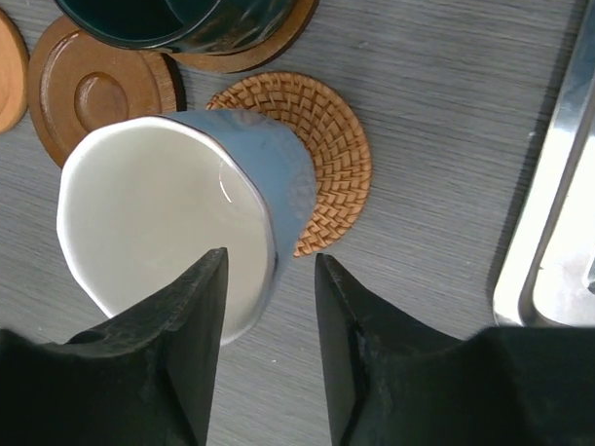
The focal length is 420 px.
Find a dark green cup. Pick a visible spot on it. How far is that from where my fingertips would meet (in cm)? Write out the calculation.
Where the fingertips would meet: at (267, 261), depth ≈ 14.9 cm
Dark green cup: at (171, 15), depth ≈ 22.3 cm
Forward = object depth - fingertip depth = 22.3 - 14.9 = 7.4 cm
Right of the fingertips ≈ -5.2 cm
Down from the fingertips ≈ -12.3 cm
Total distance = √(forward² + right² + down²) = √(7.4² + (-5.2)² + (-12.3)²) = 15.3 cm
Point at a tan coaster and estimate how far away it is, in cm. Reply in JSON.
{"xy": [286, 95], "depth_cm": 23.0}
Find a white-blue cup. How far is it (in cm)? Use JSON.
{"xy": [189, 182], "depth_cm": 19.9}
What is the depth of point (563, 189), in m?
0.202
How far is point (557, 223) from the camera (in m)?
0.207
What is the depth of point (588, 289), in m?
0.214
